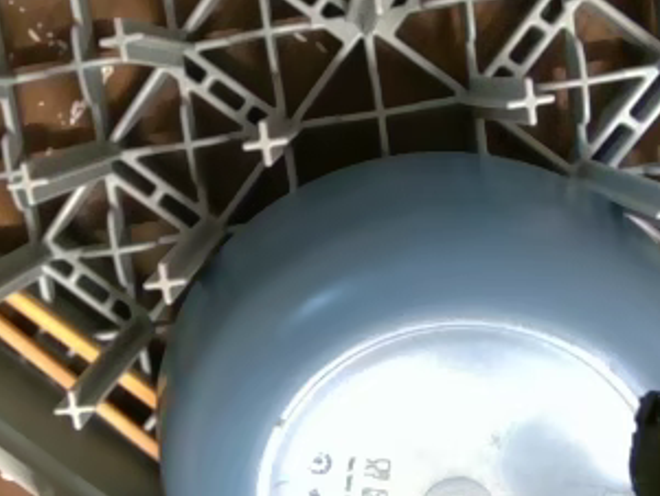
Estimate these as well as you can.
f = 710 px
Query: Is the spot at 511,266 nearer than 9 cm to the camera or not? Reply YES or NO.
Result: NO.
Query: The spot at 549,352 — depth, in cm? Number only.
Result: 20.3
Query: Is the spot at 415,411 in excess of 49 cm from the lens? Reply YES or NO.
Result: NO.
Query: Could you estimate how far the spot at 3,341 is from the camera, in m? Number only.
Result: 0.302
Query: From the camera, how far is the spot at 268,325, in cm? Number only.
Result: 21.0
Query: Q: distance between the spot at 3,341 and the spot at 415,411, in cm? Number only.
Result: 19.1
